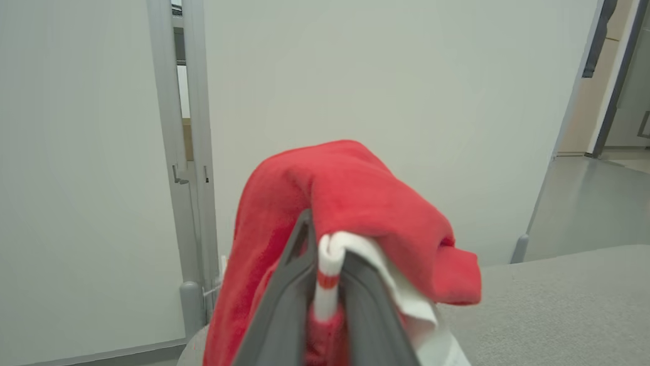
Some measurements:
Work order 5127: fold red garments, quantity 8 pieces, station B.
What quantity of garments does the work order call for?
The work order calls for 8 pieces.
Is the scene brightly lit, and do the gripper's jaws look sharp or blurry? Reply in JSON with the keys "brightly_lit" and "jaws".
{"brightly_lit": true, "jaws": "blurry"}
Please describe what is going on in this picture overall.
A dark gray gripper is holding up a bunched piece of red fabric with some white material and a small red-and-white striped part between its jaws. Behind it stand large pale panels with a metal-framed gap between them. A light gray surface is at the lower right, with a floor and a doorway farther back.
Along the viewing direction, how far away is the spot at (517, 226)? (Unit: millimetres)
approximately 937 mm
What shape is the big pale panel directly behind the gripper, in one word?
Rectangular
